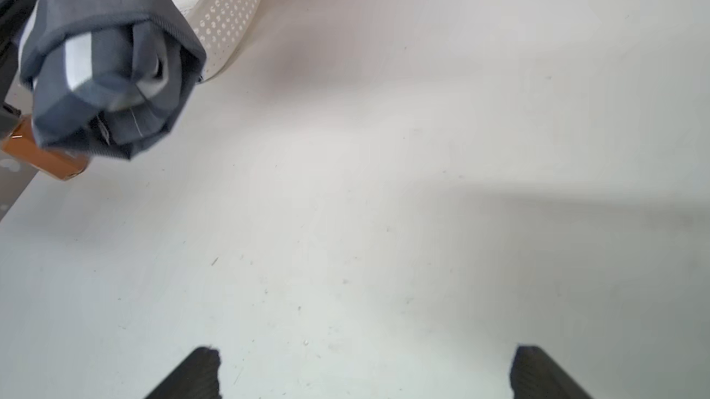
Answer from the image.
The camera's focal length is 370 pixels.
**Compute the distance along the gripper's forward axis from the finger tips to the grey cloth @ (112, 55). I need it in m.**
Still 0.137 m.

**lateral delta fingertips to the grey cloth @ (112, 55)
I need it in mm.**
It comes to 137 mm left.

